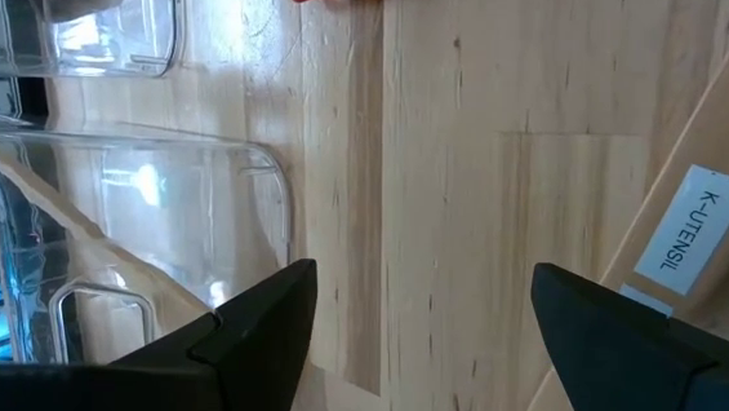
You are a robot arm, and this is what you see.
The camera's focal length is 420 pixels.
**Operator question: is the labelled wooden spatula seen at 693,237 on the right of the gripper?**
Yes

